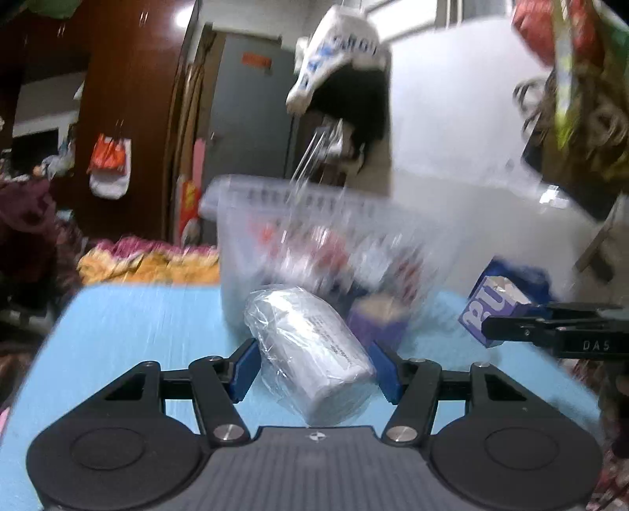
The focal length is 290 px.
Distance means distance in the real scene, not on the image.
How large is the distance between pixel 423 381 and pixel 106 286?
36.0 centimetres

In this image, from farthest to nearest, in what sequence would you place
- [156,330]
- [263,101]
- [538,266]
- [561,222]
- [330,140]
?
[263,101] → [330,140] → [538,266] → [561,222] → [156,330]

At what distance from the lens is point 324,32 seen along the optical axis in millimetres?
918

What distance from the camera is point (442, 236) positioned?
265mm

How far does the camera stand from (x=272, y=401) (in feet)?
0.671

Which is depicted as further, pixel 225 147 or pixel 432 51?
pixel 225 147

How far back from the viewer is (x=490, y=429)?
0.177ft

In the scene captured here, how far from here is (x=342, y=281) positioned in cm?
27.2

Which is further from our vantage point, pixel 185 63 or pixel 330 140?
pixel 185 63

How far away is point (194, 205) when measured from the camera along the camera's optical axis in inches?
90.12

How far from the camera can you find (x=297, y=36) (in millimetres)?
2138

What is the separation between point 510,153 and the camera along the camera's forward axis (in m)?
0.679

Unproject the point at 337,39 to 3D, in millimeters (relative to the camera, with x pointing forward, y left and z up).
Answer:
(933, -99, 1021)

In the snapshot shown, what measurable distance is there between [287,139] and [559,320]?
271.6 centimetres

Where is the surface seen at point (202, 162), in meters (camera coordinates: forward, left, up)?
(2.274, 0.976, 1.009)

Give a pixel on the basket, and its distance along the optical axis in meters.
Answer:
[314,244], 0.244 meters

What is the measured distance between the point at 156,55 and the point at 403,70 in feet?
5.872

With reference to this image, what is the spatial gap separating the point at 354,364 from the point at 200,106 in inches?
109.00
